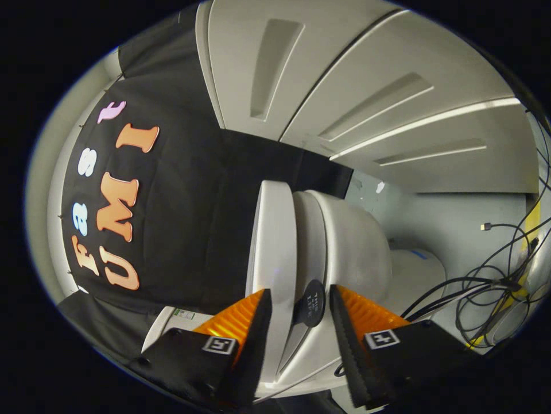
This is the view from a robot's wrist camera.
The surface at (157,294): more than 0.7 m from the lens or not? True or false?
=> true
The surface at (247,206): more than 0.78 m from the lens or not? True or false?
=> true
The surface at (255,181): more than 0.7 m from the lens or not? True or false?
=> true
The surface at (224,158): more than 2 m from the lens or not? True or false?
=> false
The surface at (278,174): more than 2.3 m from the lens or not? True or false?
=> false
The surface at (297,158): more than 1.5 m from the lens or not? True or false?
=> false
